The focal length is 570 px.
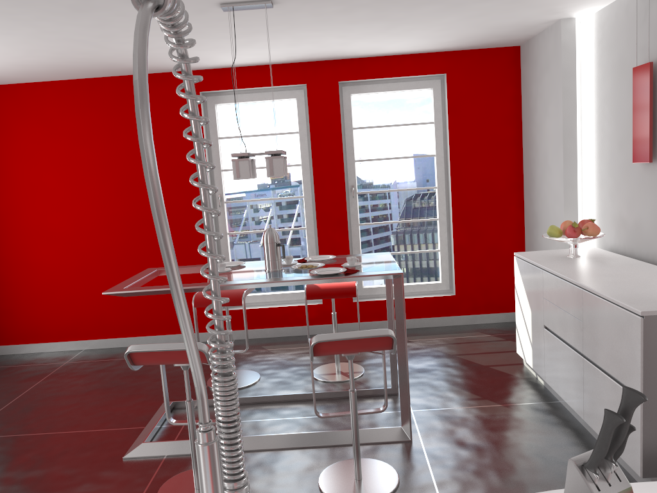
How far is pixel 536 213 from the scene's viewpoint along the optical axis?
5106mm

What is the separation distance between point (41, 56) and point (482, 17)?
10.8 feet

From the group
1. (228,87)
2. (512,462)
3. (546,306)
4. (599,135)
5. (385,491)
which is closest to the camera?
(385,491)

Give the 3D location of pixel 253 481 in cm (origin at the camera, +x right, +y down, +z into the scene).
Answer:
(-39, 124, 300)

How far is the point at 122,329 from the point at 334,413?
331 centimetres

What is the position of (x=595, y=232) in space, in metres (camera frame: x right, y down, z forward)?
(1.77, -0.09, 3.78)

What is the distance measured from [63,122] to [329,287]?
3111 millimetres

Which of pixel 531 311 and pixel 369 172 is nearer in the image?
pixel 531 311

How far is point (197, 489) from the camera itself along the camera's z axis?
2.94m

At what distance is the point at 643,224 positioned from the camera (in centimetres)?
372

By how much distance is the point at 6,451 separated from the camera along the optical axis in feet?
11.6

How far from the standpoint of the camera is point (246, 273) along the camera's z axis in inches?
139

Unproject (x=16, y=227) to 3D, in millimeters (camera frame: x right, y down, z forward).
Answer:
(-3024, -183, 5511)

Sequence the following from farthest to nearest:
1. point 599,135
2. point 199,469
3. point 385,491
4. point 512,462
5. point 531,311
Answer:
point 599,135 → point 531,311 → point 512,462 → point 385,491 → point 199,469

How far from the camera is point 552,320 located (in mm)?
3602

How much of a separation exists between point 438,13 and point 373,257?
1.73 meters

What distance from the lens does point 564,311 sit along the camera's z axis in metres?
3.39

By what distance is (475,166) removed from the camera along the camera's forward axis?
5.38 meters

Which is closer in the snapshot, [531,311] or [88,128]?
[531,311]

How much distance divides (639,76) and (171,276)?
3.79 m

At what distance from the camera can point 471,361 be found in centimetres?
456

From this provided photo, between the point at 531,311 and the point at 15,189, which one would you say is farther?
the point at 15,189

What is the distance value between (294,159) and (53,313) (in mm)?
2827
